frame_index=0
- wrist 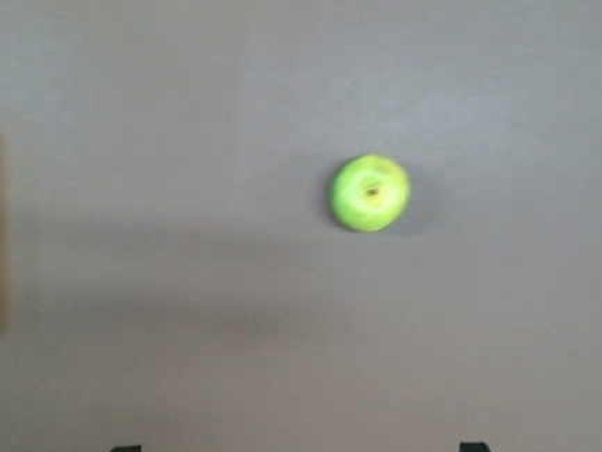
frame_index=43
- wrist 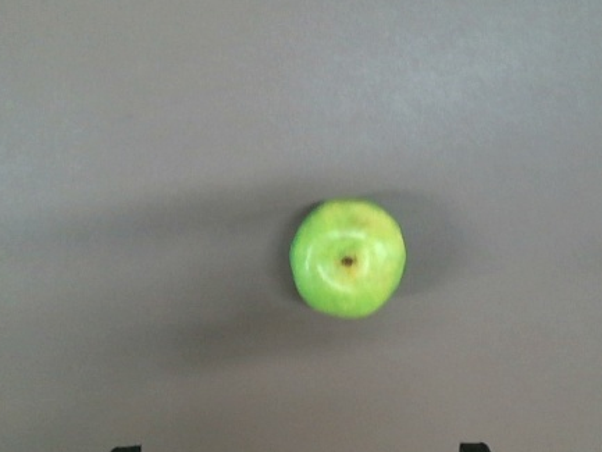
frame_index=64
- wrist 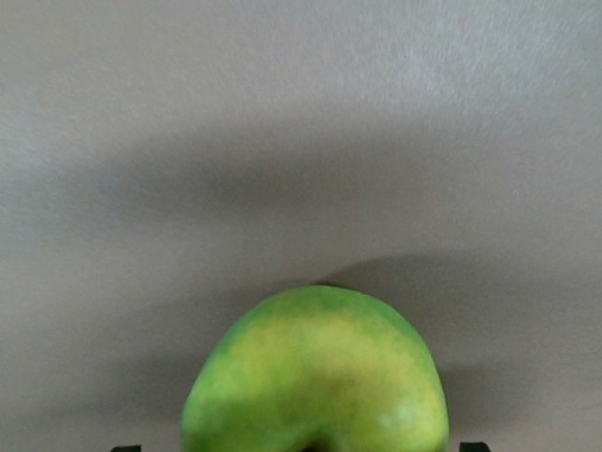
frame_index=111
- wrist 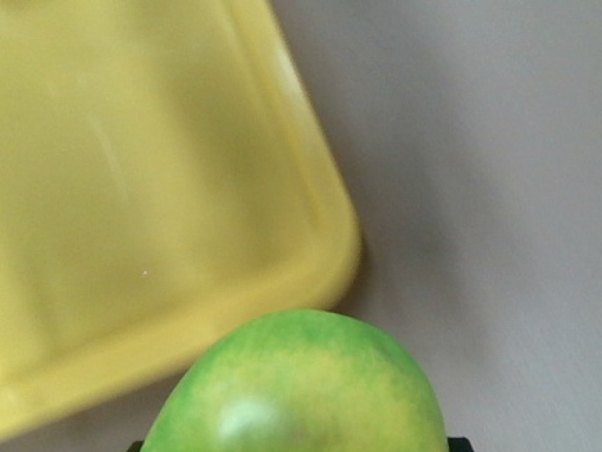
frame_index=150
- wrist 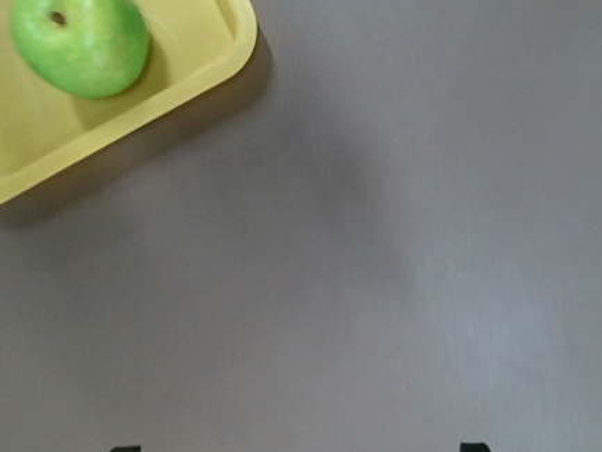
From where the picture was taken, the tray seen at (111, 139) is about 39 cm away.
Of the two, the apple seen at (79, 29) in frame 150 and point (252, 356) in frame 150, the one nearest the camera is the apple seen at (79, 29) in frame 150.
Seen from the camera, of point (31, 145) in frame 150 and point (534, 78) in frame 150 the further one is point (31, 145) in frame 150.
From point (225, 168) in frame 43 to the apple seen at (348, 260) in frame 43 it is 12 cm.
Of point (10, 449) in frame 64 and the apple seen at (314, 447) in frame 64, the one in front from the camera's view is the apple seen at (314, 447) in frame 64.
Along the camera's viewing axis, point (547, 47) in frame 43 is 36 cm out.
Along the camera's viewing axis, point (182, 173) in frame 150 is 41 cm out.
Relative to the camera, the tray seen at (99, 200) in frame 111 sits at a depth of 29 cm.
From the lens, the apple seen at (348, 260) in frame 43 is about 34 cm away.
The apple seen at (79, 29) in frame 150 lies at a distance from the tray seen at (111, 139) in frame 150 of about 8 cm.
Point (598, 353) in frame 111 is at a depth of 22 cm.
